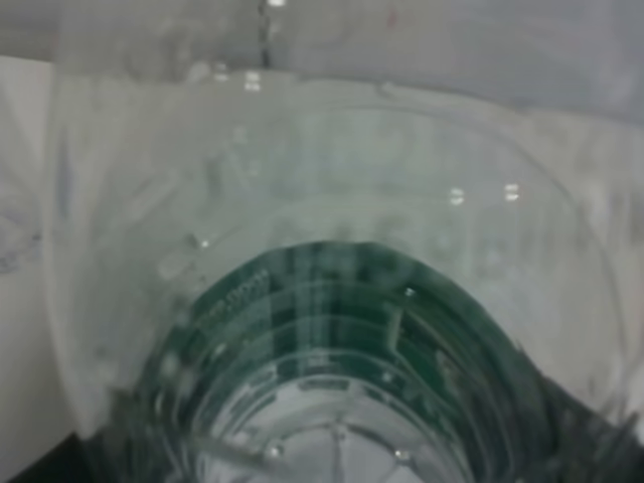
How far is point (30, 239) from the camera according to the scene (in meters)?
0.282

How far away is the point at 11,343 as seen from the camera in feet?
0.830

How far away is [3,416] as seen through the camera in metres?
0.235

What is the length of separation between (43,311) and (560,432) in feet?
0.733

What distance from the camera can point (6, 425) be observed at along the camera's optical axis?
23.0cm

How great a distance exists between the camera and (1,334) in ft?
0.836

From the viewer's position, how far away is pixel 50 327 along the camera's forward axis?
10.19 inches

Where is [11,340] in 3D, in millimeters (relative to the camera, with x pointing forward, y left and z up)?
(254, 128, -41)

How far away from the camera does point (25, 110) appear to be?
0.305 m

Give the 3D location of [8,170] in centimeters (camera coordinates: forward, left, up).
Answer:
(29.0, 14.8, 3.3)

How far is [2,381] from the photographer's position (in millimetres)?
243

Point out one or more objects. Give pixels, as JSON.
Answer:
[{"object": "bottle", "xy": [332, 302]}]
